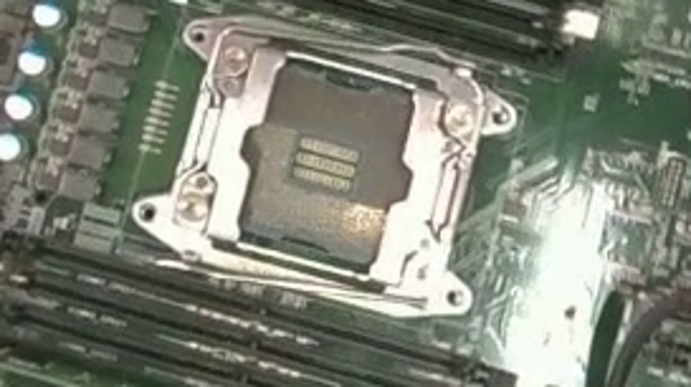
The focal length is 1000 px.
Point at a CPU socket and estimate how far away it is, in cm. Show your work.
Pixel: (325, 168)
Edges: (189, 131), (464, 200)
Span in the image = √((464 − 189)² + (200 − 131)²) = 284 px
Actual span ≈ 8.4 cm
Depth = focal length × actual span / span in the image = 1000 × 8.4 / 284 = 29.6 cm
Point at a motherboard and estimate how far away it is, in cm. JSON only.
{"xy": [236, 155], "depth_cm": 29.5}
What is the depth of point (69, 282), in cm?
29.4
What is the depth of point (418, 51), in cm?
29.9
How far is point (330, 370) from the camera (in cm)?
29.3
